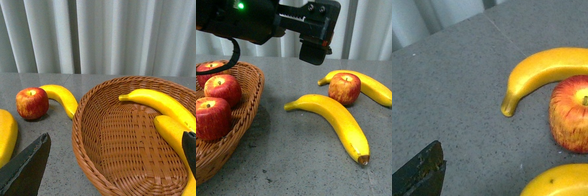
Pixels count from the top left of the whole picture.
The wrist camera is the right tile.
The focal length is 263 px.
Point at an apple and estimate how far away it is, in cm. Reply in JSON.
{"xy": [584, 114], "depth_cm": 22.9}
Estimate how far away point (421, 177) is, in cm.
7.7
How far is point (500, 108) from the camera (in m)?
0.323
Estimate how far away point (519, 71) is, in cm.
31.8
